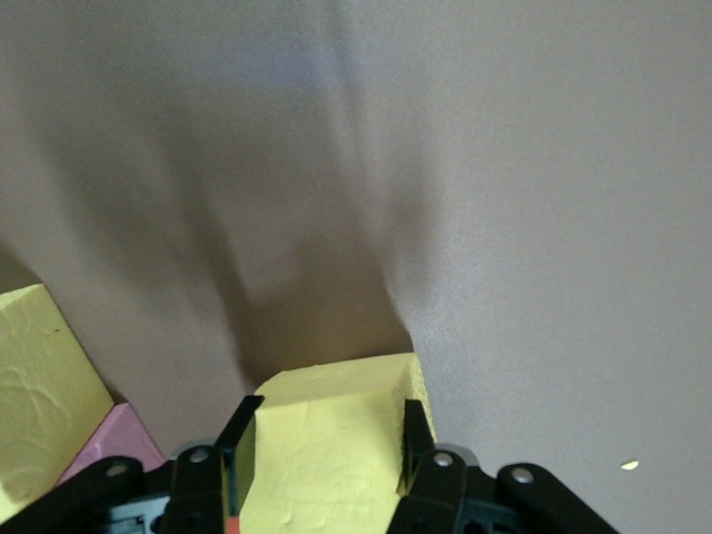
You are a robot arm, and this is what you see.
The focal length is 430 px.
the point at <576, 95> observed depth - 15.6 cm
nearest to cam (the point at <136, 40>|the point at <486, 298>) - the point at <136, 40>
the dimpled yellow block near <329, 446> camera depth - 13.1 cm
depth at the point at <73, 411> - 17.4 cm
